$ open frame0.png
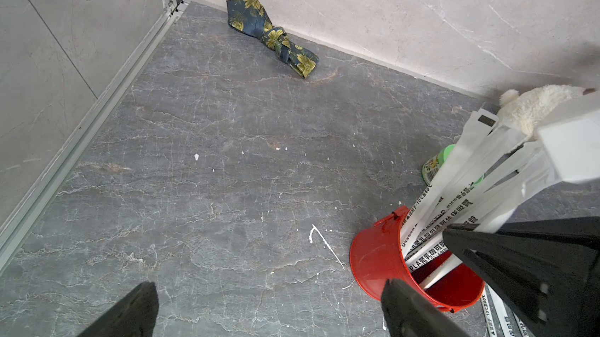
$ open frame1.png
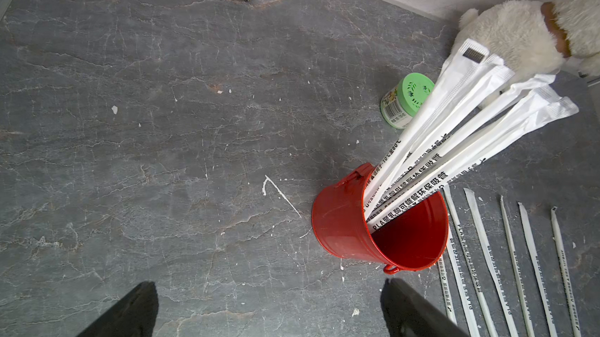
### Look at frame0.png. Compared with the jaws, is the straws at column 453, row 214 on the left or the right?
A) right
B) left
A

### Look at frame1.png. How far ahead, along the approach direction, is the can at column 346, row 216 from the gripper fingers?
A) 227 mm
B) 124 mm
B

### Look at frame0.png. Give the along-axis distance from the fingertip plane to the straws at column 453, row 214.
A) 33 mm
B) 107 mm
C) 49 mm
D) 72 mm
B

